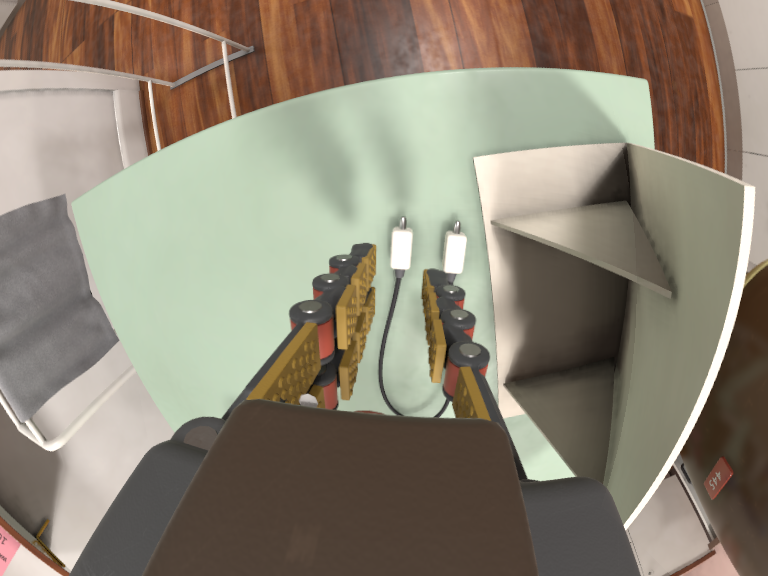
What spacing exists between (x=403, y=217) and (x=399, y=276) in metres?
0.045

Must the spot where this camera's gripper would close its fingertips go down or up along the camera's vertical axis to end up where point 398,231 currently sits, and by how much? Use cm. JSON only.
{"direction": "up", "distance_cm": 4.5}

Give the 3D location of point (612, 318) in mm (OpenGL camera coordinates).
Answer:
(217, -29, -252)

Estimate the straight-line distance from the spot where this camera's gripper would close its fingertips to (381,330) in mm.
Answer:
114

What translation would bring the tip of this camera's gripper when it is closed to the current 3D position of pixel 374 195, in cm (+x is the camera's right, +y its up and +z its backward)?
(-1.4, 7.3, -6.3)

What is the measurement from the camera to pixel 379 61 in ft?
2.721

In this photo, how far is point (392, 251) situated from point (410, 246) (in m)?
0.014

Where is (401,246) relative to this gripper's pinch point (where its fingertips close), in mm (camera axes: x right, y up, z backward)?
(5, 34, -62)

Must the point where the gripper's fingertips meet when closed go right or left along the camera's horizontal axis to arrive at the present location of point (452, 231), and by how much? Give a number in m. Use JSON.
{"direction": "right", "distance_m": 0.044}

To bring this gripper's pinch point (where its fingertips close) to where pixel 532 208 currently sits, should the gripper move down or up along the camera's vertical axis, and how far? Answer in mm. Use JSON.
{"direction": "up", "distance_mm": 65}

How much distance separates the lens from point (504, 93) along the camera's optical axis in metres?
0.192

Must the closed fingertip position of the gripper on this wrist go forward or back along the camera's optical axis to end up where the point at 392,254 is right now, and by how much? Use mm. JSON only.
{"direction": "forward", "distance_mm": 66}

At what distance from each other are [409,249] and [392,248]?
0.041 feet

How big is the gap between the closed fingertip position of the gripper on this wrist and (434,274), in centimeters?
2.3

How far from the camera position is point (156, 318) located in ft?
0.983

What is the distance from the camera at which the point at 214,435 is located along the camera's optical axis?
0.172 feet

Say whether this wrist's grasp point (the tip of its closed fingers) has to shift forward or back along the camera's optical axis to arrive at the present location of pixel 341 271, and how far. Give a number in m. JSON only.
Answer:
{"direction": "back", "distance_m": 0.028}

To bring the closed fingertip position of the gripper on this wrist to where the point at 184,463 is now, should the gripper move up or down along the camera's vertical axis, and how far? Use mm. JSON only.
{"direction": "down", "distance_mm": 26}

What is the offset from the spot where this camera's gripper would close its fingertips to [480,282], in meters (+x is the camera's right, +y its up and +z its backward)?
(0.071, 0.009, -0.084)

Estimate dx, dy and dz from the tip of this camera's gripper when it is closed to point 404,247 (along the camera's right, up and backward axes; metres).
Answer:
(0.008, 0.034, -0.062)
